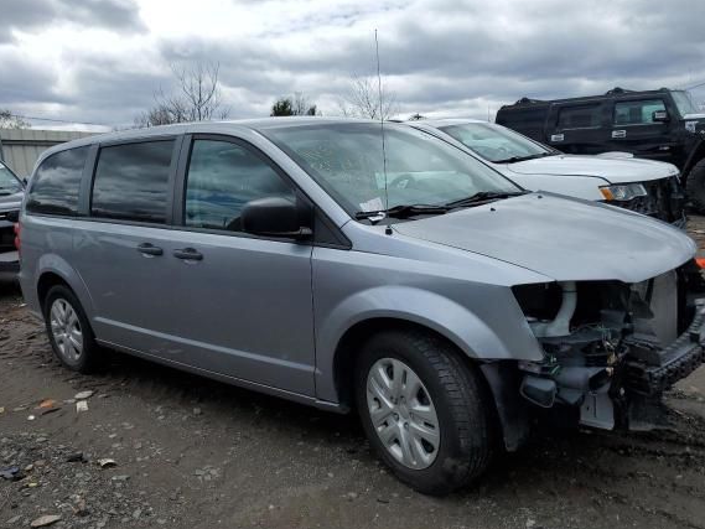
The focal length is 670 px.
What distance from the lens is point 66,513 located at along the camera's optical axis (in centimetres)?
312

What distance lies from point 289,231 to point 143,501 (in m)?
1.46

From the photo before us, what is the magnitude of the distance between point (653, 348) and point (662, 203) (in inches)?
176

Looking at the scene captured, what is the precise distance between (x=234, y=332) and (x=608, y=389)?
1913mm

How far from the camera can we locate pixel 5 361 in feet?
18.6

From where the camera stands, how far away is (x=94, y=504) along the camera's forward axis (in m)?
3.18

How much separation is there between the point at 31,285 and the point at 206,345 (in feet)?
7.29

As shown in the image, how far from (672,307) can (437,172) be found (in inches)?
58.3

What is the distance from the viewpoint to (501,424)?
275 centimetres

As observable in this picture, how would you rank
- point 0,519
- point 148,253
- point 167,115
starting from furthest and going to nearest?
point 167,115 → point 148,253 → point 0,519

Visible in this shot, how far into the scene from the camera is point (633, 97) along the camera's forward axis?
11.0 metres

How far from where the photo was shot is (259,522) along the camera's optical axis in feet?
9.63

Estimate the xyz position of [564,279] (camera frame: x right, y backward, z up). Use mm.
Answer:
(832, -2646, -58)

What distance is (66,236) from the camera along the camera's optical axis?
4.73 m

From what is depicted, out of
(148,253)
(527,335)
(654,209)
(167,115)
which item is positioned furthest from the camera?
(167,115)

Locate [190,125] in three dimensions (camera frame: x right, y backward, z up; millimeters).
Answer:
(-973, -4032, 831)

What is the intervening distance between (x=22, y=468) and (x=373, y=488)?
1.93 m

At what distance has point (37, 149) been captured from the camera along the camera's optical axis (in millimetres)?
18902

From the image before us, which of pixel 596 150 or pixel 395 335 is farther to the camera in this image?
pixel 596 150

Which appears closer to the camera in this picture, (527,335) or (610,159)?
(527,335)

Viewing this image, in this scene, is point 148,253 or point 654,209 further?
point 654,209

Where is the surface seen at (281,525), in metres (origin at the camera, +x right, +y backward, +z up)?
(-0.31, -2.90, -1.13)

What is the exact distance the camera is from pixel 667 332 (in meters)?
3.27
